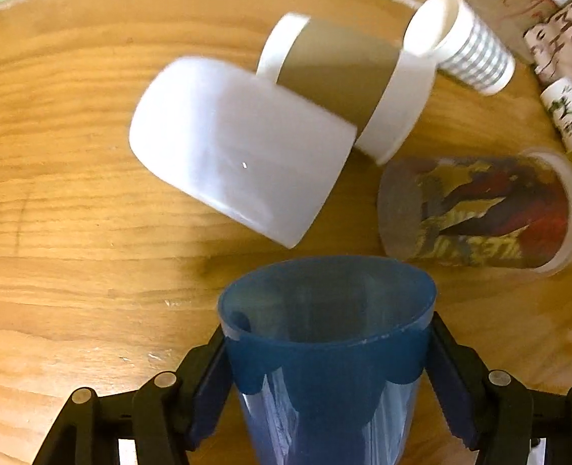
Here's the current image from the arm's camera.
Which is at a greater distance from the camera, point [344, 178] or point [521, 24]?
point [521, 24]
Estimate the distance between the camera and point [209, 323]. Report lengths in cm.
15.0
what is distance of point [134, 240] to the camera
Report lengths in cm.
14.8
Give me the range from the camera to point [211, 19]. Report lengths in cm.
18.5
